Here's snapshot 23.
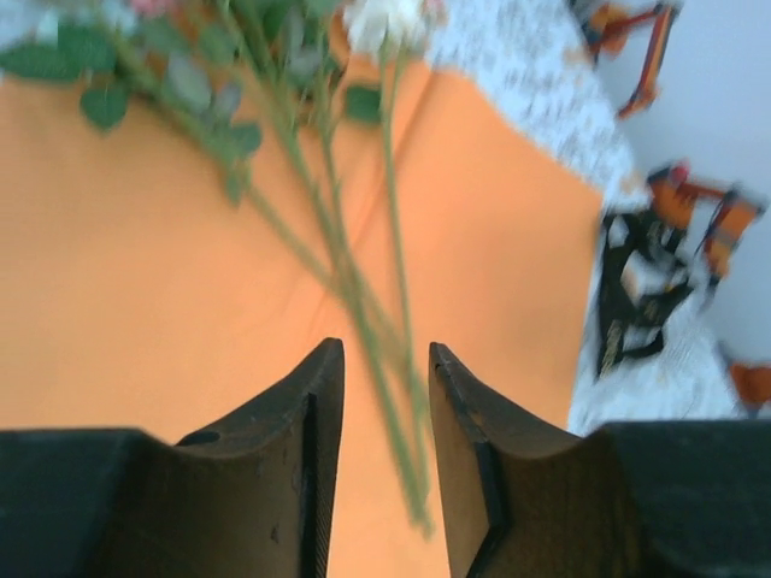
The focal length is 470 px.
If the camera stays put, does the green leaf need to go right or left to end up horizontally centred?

Right

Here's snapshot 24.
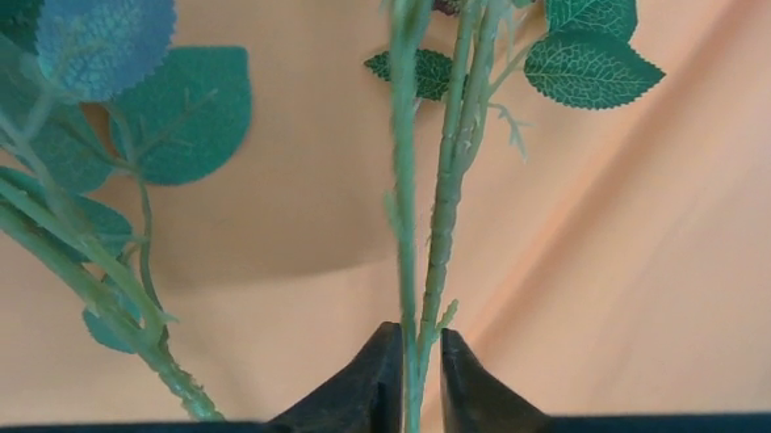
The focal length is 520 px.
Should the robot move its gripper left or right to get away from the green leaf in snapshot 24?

Left

